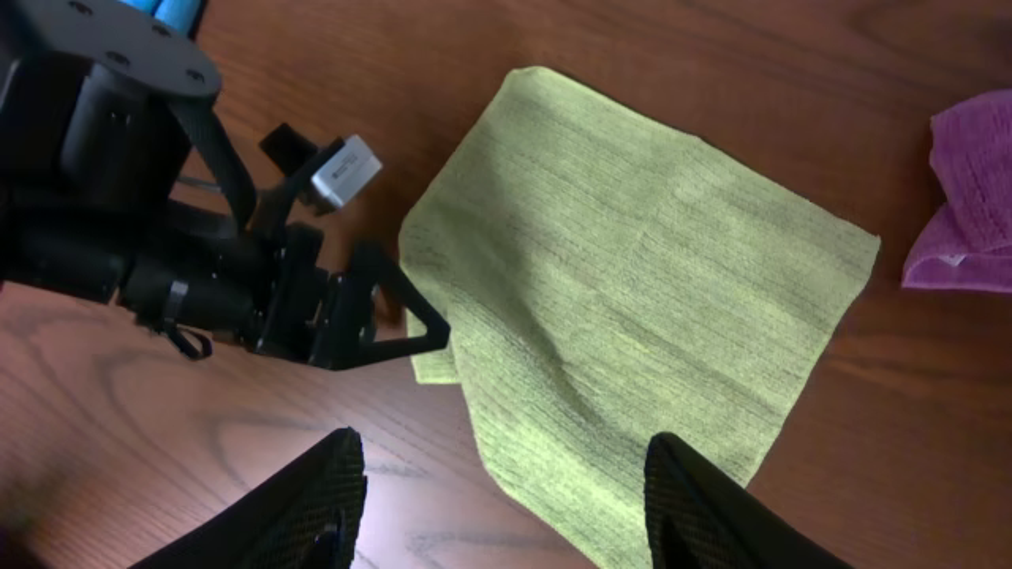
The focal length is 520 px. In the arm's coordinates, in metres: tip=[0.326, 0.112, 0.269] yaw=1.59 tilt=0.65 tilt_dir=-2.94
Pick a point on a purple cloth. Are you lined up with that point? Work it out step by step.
Purple cloth: pixel (960, 253)
Going straight down, the gripper lands at: (555, 414)
Error right in the picture ≈ 0.263 m
Error up in the picture ≈ 0.103 m
Picture right, in the arm's axes = (cos(yaw), sin(yaw)) = (cos(1.59), sin(1.59)) = (-0.019, 1.000)
Picture up, in the arm's axes = (-sin(yaw), cos(yaw)) = (-1.000, -0.019)
Move = error right * picture right + error up * picture up = 0.263 * (-0.019, 1.000) + 0.103 * (-1.000, -0.019) = (-0.108, 0.261) m
Goal = tip + move = (0.326, 0.112) + (-0.108, 0.261) = (0.218, 0.373) m
Distance to move = sqrt((-0.108)^2 + 0.261^2) = 0.282 m
Lined up (within 0.02 m)? 0.282 >= 0.02, so no
